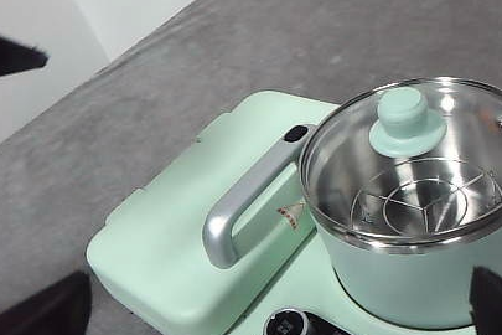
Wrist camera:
Determine the axial distance between the fingertips and the lid at x=415, y=149. I need it in centimetres.
Answer:
21.9
Should the hand be moved left or right to match up with the lid at x=415, y=149?
Answer:
right
